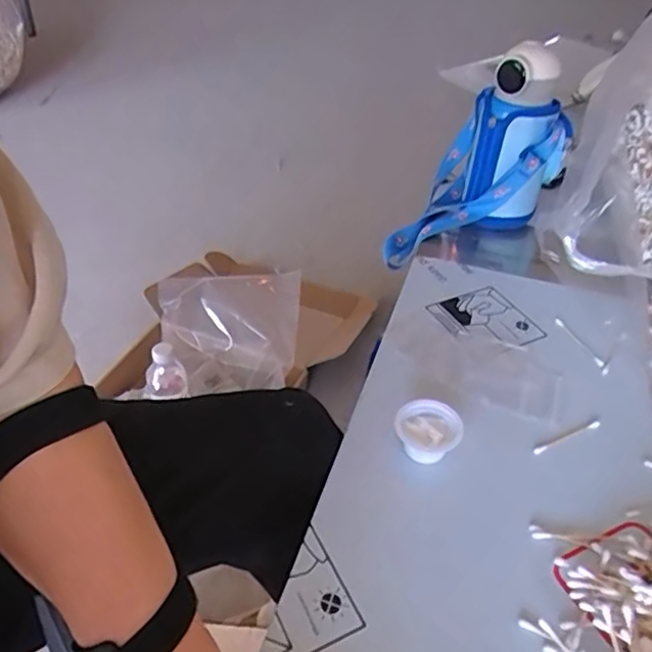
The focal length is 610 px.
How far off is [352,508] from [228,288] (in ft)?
2.524

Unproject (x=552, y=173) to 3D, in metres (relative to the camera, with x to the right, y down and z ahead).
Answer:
(0.289, -0.195, 0.775)

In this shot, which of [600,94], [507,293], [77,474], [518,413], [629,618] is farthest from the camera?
[600,94]

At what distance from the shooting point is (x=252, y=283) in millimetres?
1198

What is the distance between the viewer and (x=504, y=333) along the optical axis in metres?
0.625

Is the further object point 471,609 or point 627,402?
point 627,402

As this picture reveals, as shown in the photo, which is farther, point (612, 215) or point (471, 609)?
point (612, 215)

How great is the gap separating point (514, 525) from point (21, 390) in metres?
0.358

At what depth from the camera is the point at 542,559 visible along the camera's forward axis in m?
0.439

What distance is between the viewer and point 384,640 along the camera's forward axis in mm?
395

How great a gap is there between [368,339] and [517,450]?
709 mm

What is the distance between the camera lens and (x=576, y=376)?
57.8 centimetres

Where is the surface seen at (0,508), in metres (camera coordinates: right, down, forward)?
(-0.152, 0.085, 0.284)

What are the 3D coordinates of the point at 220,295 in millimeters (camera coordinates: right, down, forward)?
(-204, -58, 1170)

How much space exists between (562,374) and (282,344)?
24.25 inches

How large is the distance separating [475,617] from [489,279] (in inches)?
15.17

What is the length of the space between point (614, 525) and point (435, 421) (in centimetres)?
15.2

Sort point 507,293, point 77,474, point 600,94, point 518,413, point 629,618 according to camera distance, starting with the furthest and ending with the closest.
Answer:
point 600,94
point 507,293
point 518,413
point 629,618
point 77,474

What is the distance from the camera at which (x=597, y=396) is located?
0.555 m

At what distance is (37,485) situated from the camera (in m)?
0.282

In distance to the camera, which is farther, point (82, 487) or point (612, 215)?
point (612, 215)

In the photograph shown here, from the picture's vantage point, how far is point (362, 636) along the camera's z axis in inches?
15.63

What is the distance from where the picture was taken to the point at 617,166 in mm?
716
